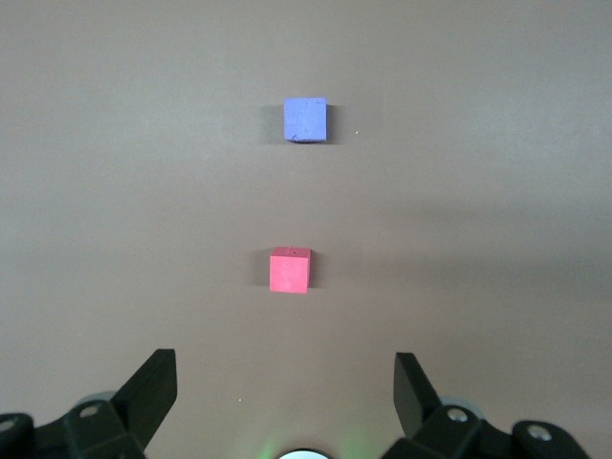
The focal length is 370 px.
How wide is the block at 304,112 from the gripper's point of view, in centimetres? Just the number.
6.1

How far is the block at 304,112 from where the picture was taken, in centimetres? Just the number.
53.5

